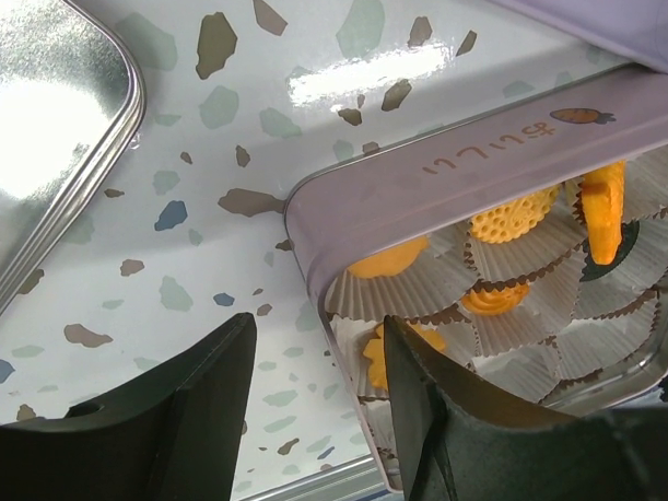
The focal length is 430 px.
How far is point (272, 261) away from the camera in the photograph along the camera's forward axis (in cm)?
19.3

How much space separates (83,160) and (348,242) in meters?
0.094

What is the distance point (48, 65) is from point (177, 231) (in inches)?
2.71

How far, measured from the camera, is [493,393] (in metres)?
0.080

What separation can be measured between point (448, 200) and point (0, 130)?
5.62 inches

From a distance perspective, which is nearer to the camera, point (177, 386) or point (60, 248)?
point (177, 386)

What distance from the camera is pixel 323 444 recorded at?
0.969 ft

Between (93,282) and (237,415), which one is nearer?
(237,415)

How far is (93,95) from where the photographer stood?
0.135 m

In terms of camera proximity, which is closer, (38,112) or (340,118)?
(38,112)

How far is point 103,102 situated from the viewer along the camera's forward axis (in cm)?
13.6

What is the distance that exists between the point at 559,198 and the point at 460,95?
0.076 metres

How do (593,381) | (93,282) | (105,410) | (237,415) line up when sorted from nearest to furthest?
(105,410) → (237,415) → (93,282) → (593,381)

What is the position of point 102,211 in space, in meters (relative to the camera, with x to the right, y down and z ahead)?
(-0.086, -0.014, 0.158)

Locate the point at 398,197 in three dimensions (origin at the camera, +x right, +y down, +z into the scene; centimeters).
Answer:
(2.2, -1.8, 14.7)

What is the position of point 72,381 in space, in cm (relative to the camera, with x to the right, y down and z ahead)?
(-12.4, 6.2, 20.2)

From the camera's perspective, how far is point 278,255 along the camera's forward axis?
7.53 inches

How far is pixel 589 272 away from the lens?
0.226m

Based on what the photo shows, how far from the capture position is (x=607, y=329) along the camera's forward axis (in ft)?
0.848

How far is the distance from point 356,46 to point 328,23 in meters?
0.013

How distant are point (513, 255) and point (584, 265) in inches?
1.32

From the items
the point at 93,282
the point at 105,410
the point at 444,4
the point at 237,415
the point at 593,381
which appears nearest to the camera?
the point at 105,410

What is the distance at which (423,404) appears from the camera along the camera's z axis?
0.268ft
